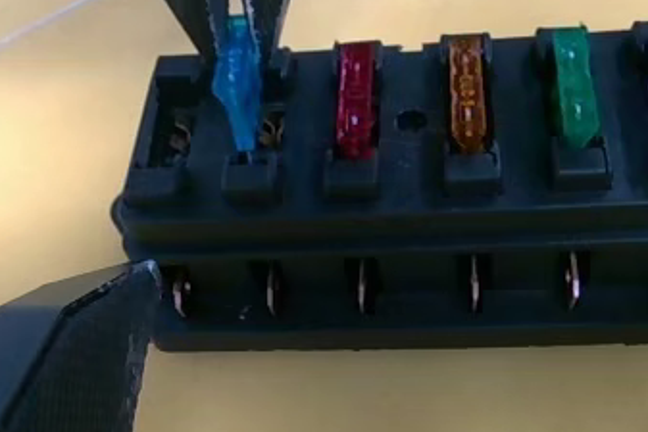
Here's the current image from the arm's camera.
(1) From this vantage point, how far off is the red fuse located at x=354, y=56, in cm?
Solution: 13.1 cm
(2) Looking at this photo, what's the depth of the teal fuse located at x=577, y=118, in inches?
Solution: 4.6 in
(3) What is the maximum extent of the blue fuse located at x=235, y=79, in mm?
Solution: 22 mm
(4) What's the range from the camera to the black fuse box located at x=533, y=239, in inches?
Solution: 4.7 in
